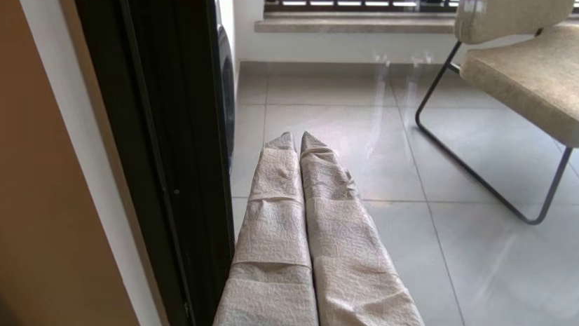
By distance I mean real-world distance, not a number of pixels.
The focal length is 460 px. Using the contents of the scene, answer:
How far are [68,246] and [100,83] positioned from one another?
0.604 feet

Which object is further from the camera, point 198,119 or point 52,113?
point 198,119

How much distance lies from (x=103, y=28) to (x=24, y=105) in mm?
96

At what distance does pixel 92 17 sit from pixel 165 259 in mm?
351

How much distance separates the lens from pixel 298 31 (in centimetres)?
192.0

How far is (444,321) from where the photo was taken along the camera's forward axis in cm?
119.4

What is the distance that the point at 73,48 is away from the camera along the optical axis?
0.393m

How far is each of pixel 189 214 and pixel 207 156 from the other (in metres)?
0.118

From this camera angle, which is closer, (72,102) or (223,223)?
(72,102)

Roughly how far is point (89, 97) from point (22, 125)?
6.8cm

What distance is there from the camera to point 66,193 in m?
0.436

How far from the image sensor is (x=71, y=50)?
39.0cm

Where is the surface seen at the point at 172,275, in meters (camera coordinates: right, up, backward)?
(-0.171, -0.166, -0.656)

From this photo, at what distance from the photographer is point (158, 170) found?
0.529 meters

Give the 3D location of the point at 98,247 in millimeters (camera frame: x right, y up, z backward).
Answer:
(-209, -93, -489)

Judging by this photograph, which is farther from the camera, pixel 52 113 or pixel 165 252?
pixel 165 252

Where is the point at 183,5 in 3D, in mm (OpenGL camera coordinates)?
(-106, 157, -460)

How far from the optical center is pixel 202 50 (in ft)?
1.617

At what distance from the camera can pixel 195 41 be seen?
486 mm

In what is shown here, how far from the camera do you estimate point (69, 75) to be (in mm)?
390

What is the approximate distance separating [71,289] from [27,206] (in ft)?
0.471
